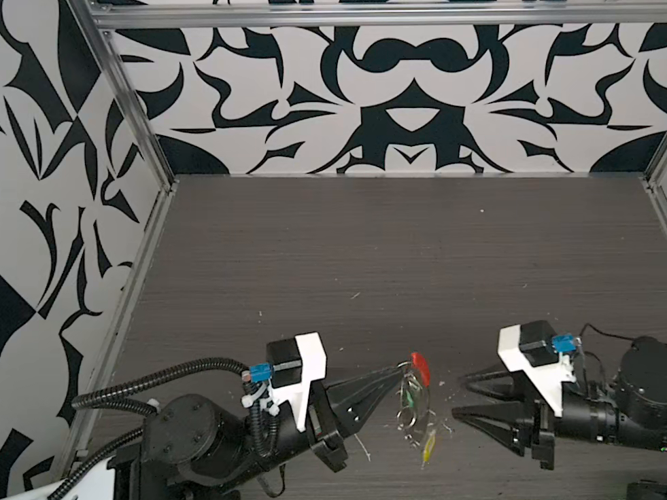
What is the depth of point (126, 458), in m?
0.493
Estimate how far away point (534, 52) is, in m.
1.035
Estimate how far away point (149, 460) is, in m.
0.419
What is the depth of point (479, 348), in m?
0.468
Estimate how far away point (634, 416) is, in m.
0.444
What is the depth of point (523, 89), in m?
1.095
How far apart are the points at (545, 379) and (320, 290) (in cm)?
60.1
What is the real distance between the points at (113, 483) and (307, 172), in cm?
87.2
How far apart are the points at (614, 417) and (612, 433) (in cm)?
1.4
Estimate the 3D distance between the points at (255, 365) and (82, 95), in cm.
80.0
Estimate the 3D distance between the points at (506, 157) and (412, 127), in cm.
25.0
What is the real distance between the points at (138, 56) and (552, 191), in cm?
95.8
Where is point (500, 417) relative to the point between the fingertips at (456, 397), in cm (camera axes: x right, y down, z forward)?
3.4, 0.2, -5.4
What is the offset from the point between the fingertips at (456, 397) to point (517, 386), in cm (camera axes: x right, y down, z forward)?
6.3, -1.3, -0.4
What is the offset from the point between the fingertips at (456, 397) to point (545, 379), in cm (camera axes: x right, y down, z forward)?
8.2, -3.1, -4.1
